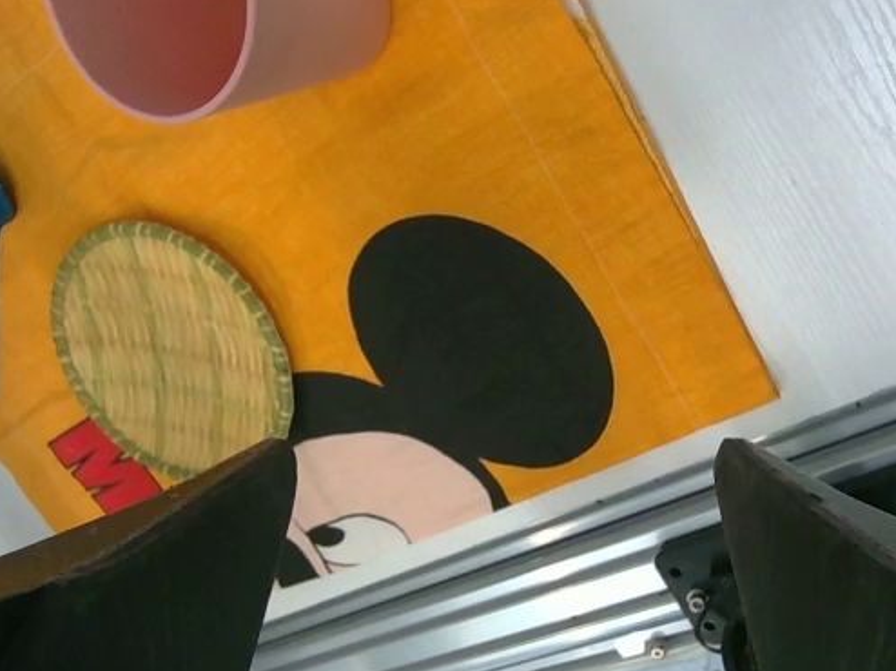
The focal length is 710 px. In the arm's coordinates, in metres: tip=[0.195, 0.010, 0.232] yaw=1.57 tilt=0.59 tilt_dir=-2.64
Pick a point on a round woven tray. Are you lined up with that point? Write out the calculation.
Round woven tray: pixel (171, 354)
Spot straight below the gripper: (648, 236)
Gap right in the image ≈ -0.306 m
Gap up in the image ≈ -0.100 m
Image right, in the arm's axes = (cos(yaw), sin(yaw)) = (cos(1.57), sin(1.57)) = (0.001, 1.000)
Image up, in the arm's axes = (-sin(yaw), cos(yaw)) = (-1.000, 0.001)
Move = gap right × image right + gap up × image up = -0.306 × (0.001, 1.000) + (-0.100) × (-1.000, 0.001) = (0.100, -0.306) m
Target = tip + move = (0.195, 0.010) + (0.100, -0.306) = (0.295, -0.296) m
Distance to move = √(0.100² + (-0.306)²) = 0.322 m
Lined up (within 0.02 m)? 0.322 ≥ 0.02, so no
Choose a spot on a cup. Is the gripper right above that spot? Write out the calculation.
Cup: pixel (196, 13)
Spot straight below the gripper: (648, 236)
Gap right in the image ≈ -0.188 m
Gap up in the image ≈ 0.097 m
Image right, in the arm's axes = (cos(yaw), sin(yaw)) = (cos(1.57), sin(1.57)) = (0.001, 1.000)
Image up, in the arm's axes = (-sin(yaw), cos(yaw)) = (-1.000, 0.001)
Move = gap right × image right + gap up × image up = -0.188 × (0.001, 1.000) + 0.097 × (-1.000, 0.001) = (-0.097, -0.188) m
Target = tip + move = (0.195, 0.010) + (-0.097, -0.188) = (0.098, -0.178) m
Distance to move = √((-0.097)² + (-0.188)²) = 0.212 m
Lined up (within 0.02 m)? 0.212 ≥ 0.02, so no
